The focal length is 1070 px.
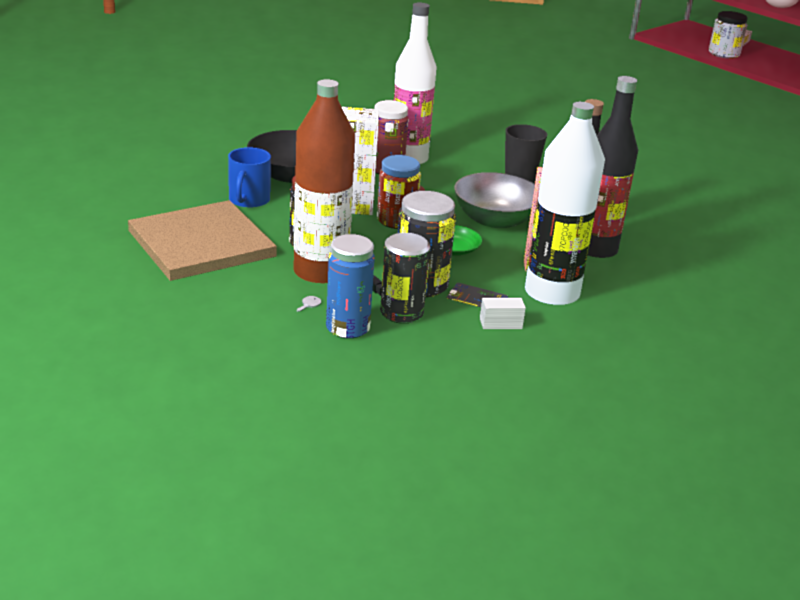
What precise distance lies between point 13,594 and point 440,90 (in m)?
1.632

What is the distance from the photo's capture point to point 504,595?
1149mm

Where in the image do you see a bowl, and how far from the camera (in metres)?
(495, 198), 1.951 metres

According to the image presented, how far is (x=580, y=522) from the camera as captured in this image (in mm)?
1255

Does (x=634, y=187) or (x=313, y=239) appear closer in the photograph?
(x=313, y=239)

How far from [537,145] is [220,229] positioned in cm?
60.4

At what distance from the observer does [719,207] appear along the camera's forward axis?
2.020 m

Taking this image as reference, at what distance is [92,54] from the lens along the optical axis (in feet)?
8.180

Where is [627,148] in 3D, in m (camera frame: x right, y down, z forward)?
(0.364, -0.243, 1.720)

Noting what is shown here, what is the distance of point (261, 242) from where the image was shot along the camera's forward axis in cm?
173.6

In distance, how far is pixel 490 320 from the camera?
159.2cm

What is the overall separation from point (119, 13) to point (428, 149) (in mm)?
1118

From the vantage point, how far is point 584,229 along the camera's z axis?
5.297ft

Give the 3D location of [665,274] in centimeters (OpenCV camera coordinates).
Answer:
(44.1, -4.2, 178.2)

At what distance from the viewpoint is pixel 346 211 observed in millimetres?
1636

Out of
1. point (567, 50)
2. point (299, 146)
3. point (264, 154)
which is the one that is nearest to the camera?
point (299, 146)

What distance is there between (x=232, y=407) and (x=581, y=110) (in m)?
0.647

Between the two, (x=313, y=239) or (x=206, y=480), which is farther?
(x=313, y=239)
